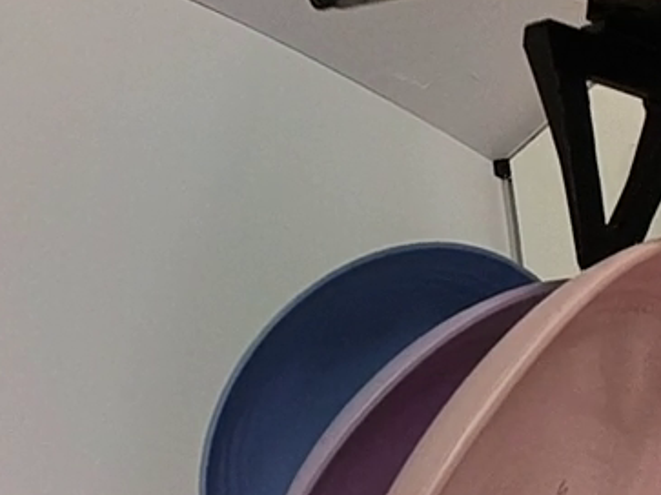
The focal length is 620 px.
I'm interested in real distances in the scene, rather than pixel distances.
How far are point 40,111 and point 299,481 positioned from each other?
1.685 ft

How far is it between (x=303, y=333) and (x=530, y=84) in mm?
680

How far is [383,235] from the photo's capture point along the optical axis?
69.9 cm

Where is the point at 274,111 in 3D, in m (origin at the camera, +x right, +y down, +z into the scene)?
(-0.066, -0.159, 0.712)

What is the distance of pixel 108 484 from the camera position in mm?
410

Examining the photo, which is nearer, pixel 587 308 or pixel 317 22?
pixel 587 308

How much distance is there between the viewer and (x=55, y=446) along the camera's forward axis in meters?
0.405

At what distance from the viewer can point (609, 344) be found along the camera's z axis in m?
0.153

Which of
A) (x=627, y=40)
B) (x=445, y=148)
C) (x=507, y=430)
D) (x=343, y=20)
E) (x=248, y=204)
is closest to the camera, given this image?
(x=507, y=430)

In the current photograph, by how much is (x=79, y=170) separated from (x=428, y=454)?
50.8 centimetres

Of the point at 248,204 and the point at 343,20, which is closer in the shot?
the point at 248,204

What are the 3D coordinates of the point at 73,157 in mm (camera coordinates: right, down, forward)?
(-240, -84, 542)

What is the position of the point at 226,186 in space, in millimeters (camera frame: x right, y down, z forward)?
(-105, -62, 617)

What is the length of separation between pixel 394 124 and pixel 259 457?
646 millimetres

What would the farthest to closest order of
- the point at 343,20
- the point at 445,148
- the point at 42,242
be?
the point at 445,148
the point at 343,20
the point at 42,242

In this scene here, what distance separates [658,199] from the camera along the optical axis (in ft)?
0.576

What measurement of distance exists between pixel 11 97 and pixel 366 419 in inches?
20.90

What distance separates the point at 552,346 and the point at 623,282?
0.027 meters

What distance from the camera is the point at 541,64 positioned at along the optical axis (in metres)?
0.171

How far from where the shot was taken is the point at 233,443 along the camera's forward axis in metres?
0.227

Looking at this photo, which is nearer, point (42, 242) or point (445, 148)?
point (42, 242)

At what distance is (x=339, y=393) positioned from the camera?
259 millimetres

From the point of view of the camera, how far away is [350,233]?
2.201 ft
